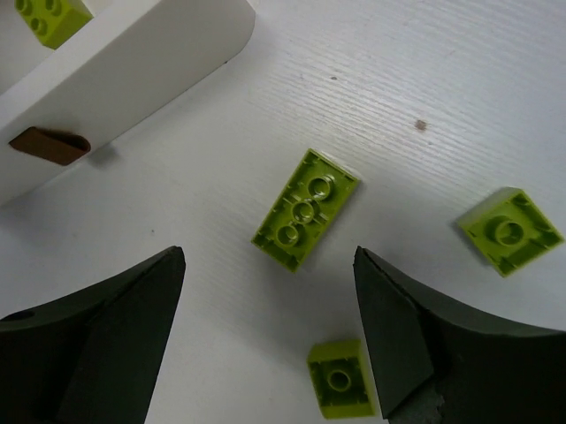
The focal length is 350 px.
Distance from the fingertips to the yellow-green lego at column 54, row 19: 20.3 cm.
